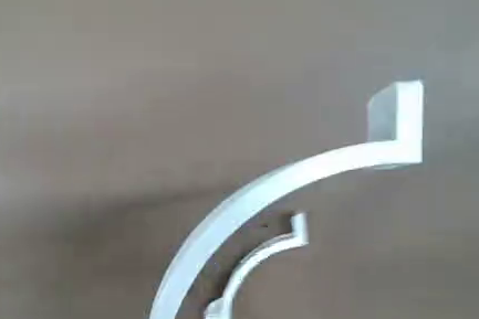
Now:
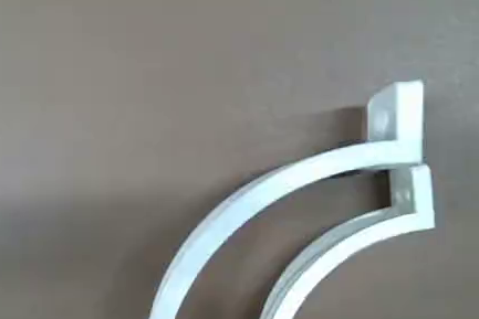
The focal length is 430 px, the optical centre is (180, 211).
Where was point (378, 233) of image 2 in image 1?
[285, 247]
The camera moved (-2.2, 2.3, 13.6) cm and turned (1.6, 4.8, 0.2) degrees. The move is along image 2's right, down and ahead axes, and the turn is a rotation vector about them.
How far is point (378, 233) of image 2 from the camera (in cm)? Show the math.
Same point in image 1: (285, 247)
Lens distortion: small
Without the rotation = (285, 247) rotated by (-1.6, -4.8, -0.2) degrees = (248, 258)
Disparity in x = 248 - 378 = -130 px
Pixels from centre = 248 - 180 = 68 px
Depth = (focal length * move right - pixels from centre * move ahead) / disparity = (430 * (-2.2) - 68 * 13.6) / (-130) = (-946 - 924.8) / (-130) = -1870.8 / (-130) = 14.4 cm
